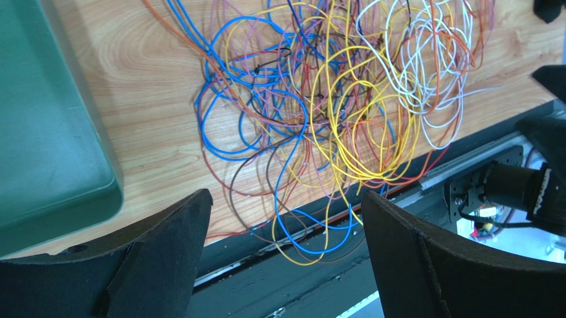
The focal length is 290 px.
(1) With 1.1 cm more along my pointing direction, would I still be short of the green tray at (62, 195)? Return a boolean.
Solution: True
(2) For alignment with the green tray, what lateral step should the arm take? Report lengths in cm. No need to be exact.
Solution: Left by 16 cm.
